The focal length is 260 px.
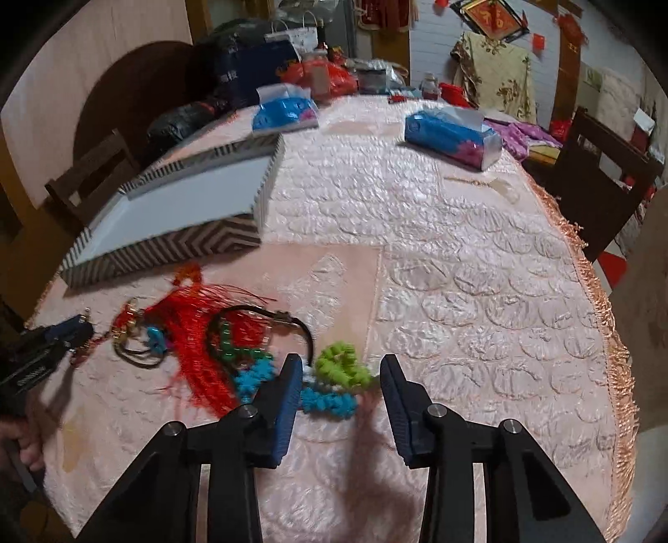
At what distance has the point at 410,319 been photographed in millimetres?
160

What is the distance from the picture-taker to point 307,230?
0.221 metres

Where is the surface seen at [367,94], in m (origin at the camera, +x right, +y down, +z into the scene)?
(0.097, -0.626, 0.611)

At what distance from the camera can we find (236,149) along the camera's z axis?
32.1 cm

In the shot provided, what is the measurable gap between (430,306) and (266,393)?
0.393ft

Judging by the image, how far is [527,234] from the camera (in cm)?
20.0

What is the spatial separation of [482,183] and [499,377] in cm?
24.6

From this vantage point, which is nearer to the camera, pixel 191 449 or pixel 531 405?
pixel 191 449

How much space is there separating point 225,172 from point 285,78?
0.549 metres

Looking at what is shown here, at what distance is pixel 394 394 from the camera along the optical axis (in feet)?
0.294

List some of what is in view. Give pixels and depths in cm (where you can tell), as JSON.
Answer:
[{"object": "striped box", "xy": [167, 247], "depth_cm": 19.5}, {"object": "black cord bracelet", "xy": [292, 322]}, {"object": "red tassel", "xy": [196, 334], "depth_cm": 15.1}, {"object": "green bead bracelet", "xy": [342, 368]}]

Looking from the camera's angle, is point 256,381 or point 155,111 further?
point 155,111

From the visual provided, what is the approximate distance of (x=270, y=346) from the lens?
0.155 meters

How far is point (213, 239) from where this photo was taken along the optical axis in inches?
7.75

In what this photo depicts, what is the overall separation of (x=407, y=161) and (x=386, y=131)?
0.459ft

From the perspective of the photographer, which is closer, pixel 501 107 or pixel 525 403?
pixel 525 403

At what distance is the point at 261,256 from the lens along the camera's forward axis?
8.11 inches

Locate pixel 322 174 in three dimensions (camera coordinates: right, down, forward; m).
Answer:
(-0.016, -0.149, 0.289)
